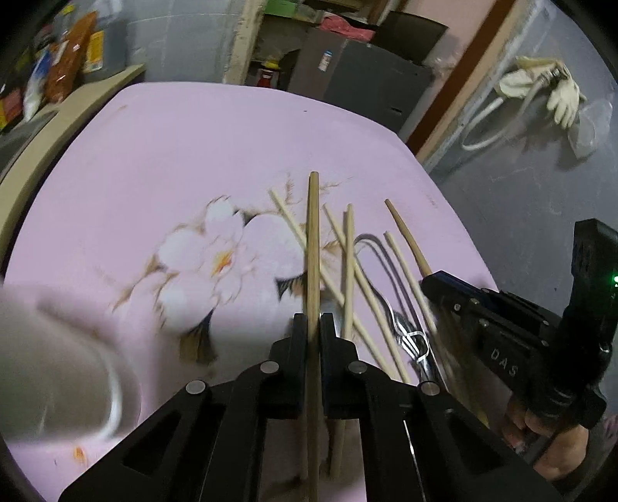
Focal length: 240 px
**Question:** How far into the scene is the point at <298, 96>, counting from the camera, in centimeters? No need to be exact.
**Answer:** 30 cm

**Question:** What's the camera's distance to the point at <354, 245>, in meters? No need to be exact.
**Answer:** 0.18 m

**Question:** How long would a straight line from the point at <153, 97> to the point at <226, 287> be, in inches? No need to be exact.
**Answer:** 11 in

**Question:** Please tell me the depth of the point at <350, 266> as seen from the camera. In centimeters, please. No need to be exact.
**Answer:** 16 cm

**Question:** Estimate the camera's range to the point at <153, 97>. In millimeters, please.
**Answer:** 207 mm

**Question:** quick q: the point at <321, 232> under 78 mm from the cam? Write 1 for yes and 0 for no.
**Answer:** 0

